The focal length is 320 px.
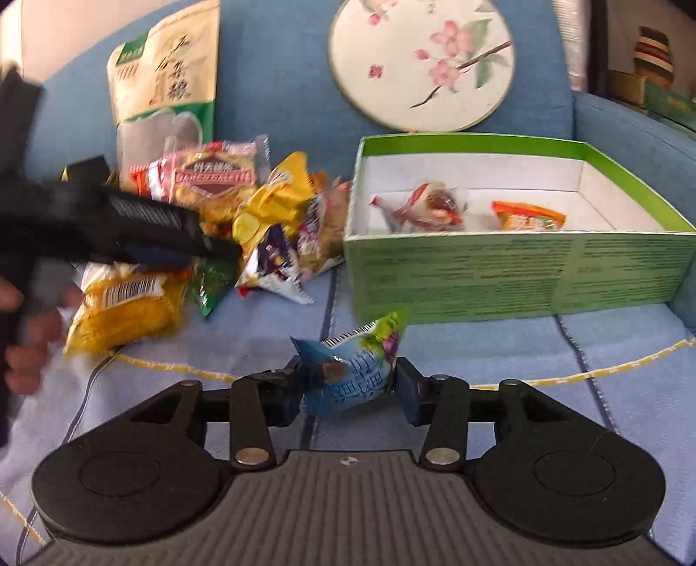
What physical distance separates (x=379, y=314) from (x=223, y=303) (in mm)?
119

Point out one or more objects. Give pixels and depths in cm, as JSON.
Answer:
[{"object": "red-brown packet", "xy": [426, 209], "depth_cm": 26.2}, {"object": "blue packet", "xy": [348, 378], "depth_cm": 12.0}, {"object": "open green box", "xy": [522, 269], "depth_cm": 17.0}, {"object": "tall brown-and-green bag", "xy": [165, 78], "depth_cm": 26.9}, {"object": "round flowered fan", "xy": [421, 61], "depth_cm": 27.8}]

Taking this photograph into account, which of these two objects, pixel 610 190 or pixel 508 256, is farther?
pixel 610 190

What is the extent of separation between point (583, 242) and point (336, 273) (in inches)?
7.05

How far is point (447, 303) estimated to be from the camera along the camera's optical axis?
0.190 metres

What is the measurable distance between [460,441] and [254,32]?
436 millimetres

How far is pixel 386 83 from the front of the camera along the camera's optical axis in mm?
297

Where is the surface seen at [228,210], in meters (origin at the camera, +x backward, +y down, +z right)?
(-0.285, -0.072, -0.117)

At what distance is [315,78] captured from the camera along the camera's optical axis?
1.024ft

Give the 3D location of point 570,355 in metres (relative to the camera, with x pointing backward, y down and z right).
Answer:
(-0.162, 0.042, 0.133)

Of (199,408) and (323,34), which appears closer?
(199,408)

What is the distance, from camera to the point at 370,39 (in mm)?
271

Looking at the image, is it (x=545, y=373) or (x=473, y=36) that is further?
(x=473, y=36)

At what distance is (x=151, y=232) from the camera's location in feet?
0.390

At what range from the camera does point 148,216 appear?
118 mm

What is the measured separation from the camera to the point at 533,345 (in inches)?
6.91

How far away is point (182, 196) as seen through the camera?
0.268 meters

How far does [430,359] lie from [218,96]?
37.2 centimetres
